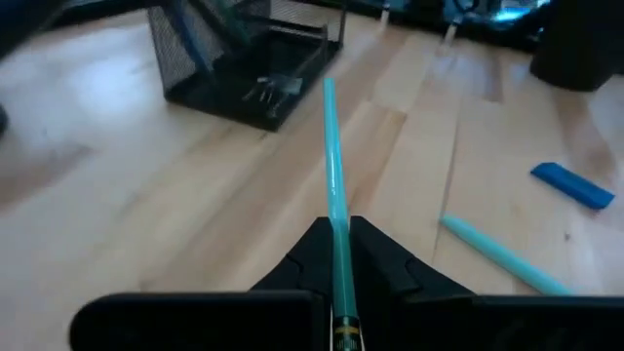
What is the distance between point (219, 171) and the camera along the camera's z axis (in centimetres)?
21.0

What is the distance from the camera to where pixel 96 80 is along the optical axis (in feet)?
0.93

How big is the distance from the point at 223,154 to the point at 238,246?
8.1 cm

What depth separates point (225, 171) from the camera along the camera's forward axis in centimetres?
21.1

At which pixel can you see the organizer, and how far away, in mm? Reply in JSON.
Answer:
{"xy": [253, 67], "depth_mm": 283}

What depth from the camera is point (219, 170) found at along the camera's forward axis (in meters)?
0.21

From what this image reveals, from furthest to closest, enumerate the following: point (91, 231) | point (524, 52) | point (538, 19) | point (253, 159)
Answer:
point (524, 52)
point (538, 19)
point (253, 159)
point (91, 231)

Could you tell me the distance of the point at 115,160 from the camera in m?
0.21

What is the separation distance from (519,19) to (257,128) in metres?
0.43

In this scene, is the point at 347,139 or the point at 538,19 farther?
the point at 538,19

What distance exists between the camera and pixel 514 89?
37.8 cm

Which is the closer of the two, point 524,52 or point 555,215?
point 555,215

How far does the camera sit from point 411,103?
0.32m

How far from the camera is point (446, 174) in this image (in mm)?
235

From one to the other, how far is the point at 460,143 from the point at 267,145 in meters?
0.16

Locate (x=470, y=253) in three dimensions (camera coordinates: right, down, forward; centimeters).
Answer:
(9.0, 4.3, 18.0)

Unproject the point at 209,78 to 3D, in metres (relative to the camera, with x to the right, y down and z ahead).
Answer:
(-0.080, -0.077, 0.241)

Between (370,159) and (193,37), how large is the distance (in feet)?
0.51
